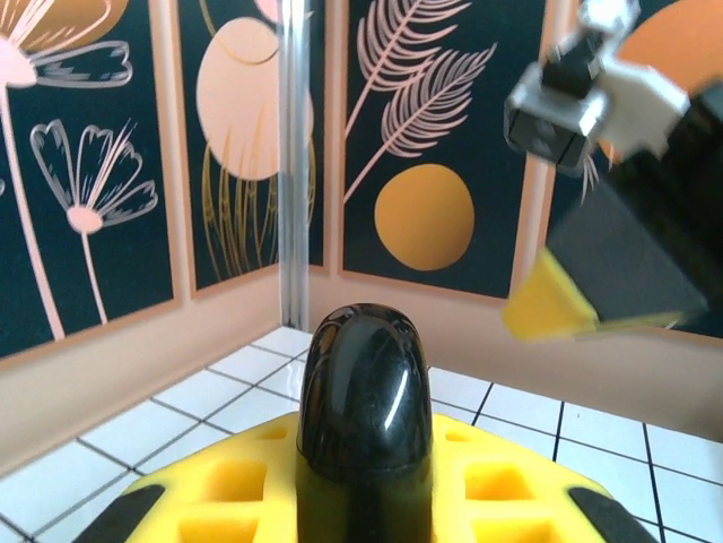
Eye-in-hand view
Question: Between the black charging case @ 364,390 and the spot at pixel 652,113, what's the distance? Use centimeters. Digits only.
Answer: 18.5

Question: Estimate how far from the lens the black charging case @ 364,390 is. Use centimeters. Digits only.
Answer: 6.2

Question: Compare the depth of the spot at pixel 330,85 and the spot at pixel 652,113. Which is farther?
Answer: spot at pixel 330,85

